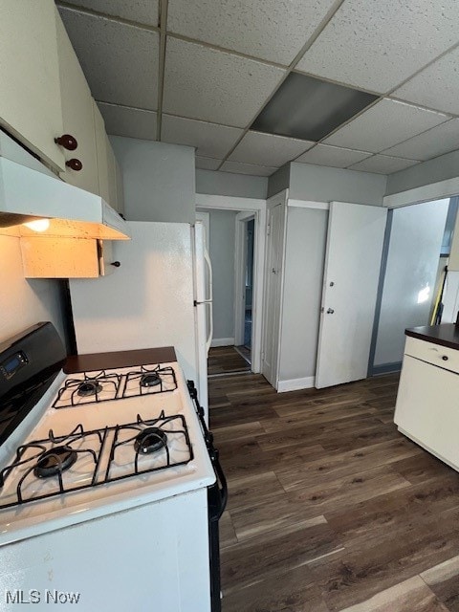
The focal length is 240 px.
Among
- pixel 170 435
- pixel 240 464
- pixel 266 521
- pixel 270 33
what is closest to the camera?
pixel 170 435

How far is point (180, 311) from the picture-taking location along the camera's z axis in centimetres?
162

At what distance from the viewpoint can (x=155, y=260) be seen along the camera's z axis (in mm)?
1523

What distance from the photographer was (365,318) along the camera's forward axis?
9.30 feet

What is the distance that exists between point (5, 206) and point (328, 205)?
8.67ft

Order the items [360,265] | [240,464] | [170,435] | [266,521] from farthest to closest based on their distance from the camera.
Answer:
[360,265] > [240,464] > [266,521] > [170,435]

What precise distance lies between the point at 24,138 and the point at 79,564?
1.02m

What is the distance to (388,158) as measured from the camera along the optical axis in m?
2.20

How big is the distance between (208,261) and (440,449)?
2154 millimetres

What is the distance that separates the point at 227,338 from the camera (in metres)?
4.16

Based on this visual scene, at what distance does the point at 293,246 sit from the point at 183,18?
1.84 metres

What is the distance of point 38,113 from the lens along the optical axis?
2.14 ft

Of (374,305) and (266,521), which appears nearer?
(266,521)

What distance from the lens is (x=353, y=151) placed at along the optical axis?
2.08 metres

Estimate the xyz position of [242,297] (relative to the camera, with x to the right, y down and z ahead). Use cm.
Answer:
(21, -14, 401)

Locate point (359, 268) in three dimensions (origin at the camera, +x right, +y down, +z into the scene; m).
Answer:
(1.43, -0.42, 2.66)

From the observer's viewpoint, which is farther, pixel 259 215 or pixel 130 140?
pixel 259 215

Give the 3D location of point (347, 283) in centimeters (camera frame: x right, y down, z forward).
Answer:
(129, -25, 264)

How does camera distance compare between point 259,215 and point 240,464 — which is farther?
point 259,215

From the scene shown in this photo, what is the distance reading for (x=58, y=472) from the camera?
606 millimetres

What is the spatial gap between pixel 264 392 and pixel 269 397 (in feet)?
0.35

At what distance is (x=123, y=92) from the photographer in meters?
1.35

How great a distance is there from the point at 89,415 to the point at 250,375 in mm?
2429
